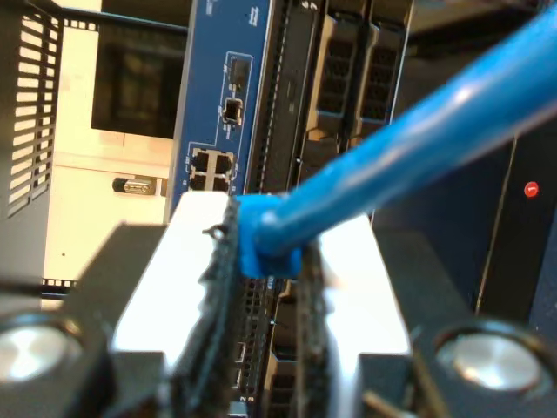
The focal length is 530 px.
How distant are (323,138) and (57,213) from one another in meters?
2.55

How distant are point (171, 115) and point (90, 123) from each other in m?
0.38

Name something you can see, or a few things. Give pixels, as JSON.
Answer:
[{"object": "thin bright-blue cable", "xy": [409, 147]}]

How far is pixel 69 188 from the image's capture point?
2.61 metres

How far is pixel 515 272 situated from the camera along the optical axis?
0.40 m

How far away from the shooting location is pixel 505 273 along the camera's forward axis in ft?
1.33

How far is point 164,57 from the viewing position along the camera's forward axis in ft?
8.21

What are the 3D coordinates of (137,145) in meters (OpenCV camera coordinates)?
(-0.730, -0.303, 2.629)

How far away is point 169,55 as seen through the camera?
98.63 inches

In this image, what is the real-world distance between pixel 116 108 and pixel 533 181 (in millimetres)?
2377

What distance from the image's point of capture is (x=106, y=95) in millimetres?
2484

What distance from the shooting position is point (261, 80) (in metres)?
0.33

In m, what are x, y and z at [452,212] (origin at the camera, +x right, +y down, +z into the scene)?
(0.128, 0.004, 0.404)

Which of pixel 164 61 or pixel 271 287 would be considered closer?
pixel 271 287

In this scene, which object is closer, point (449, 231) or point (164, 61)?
point (449, 231)

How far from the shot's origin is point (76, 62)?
2.47 metres

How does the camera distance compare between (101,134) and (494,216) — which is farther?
(101,134)

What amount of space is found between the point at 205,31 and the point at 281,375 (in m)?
0.23
